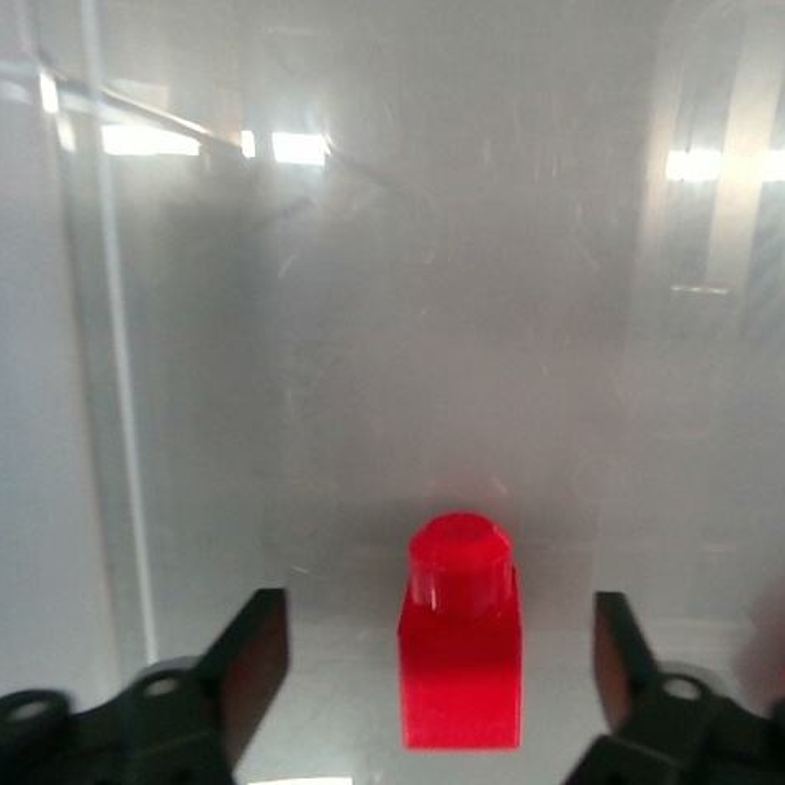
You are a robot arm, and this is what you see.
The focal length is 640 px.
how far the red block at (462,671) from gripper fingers It measures 0.018 metres.
